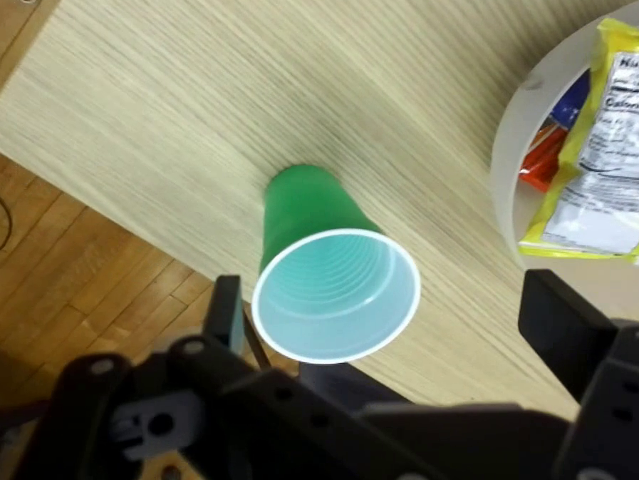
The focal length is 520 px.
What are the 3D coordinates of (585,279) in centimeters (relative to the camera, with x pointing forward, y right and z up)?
(38.1, 18.7, -2.8)

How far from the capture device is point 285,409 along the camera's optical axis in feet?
0.28

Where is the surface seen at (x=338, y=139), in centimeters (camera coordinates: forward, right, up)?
(36.1, 1.3, 7.0)

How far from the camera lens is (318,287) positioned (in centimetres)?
34.5

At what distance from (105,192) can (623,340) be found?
12.65 inches

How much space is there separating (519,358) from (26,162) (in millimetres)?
460

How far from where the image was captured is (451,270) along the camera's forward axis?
1.453ft

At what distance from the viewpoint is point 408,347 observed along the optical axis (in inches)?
19.02

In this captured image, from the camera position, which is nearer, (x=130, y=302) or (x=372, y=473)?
(x=372, y=473)

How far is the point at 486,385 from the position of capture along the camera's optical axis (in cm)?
53.2

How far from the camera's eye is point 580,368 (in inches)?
5.29

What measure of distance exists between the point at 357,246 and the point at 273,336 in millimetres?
90

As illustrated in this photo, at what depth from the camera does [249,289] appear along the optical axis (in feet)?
1.36

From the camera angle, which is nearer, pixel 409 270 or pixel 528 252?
pixel 409 270

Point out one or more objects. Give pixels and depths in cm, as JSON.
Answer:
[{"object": "cup", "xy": [308, 205], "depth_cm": 29.8}]

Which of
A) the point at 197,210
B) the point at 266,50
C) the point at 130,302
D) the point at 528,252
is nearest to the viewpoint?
the point at 266,50

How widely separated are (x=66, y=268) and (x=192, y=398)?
124.2 cm

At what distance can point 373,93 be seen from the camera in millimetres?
347
